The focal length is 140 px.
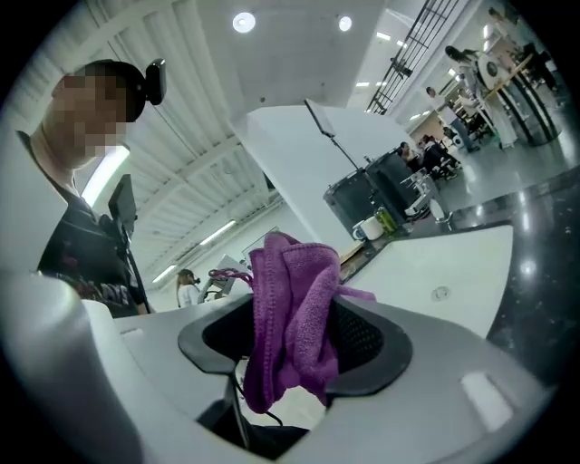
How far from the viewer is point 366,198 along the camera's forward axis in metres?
1.316

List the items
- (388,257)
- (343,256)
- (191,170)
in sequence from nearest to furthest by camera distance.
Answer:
1. (388,257)
2. (343,256)
3. (191,170)

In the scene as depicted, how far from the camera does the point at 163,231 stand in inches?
93.08

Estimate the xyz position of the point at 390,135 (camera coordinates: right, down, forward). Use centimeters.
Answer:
(222.0, -213.0, 234.6)

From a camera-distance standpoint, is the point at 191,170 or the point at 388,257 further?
the point at 191,170

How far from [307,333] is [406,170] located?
2291 mm

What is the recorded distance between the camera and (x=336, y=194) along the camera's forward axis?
1.390 m

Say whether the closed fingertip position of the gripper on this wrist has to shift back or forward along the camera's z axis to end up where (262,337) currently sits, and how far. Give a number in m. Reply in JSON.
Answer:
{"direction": "back", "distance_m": 0.033}

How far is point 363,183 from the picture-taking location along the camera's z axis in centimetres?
133.1

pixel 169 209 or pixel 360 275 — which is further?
pixel 169 209

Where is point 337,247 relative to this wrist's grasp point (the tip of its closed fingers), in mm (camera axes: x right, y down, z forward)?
(383, 95, 984)

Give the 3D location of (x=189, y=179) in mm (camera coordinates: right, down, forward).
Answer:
(-1496, -736, 1692)

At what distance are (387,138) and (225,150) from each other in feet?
10.452

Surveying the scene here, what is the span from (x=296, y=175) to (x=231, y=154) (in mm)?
1579

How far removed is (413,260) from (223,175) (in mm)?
2863

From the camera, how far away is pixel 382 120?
8.495ft

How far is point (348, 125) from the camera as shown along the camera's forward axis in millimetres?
2291

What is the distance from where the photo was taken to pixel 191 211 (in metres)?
2.612

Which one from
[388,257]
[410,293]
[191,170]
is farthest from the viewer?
[191,170]

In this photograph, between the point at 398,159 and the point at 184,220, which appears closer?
the point at 398,159

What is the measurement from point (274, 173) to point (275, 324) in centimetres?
125.2

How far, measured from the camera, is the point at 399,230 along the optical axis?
1.635 feet

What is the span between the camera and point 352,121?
237.1cm

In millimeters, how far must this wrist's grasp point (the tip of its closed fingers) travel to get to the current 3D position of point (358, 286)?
355

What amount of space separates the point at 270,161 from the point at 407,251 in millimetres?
1237

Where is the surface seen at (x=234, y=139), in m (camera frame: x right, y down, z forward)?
(-0.846, -1.341, 1.733)

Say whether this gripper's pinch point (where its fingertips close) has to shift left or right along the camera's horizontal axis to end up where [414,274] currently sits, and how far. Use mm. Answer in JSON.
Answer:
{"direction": "right", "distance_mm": 291}
